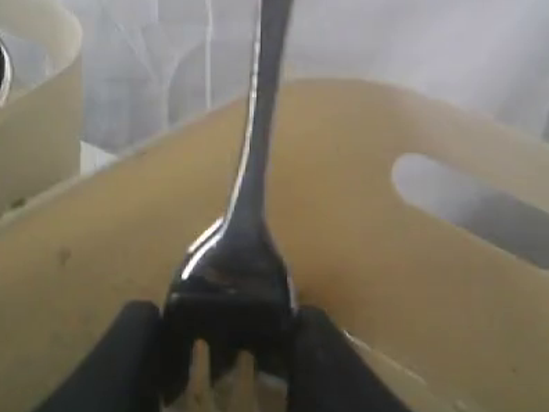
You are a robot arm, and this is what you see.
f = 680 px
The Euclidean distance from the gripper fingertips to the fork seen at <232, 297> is 1.4 cm.
